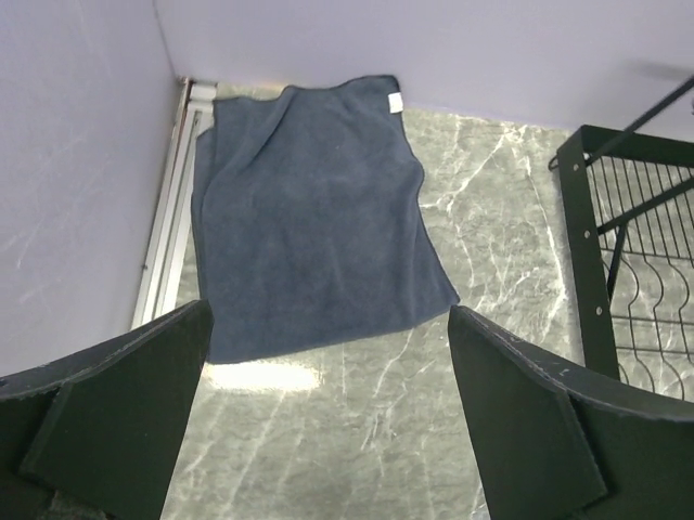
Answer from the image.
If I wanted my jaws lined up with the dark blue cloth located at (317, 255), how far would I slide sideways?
left: 30 millimeters
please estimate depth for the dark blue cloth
around 499 millimeters
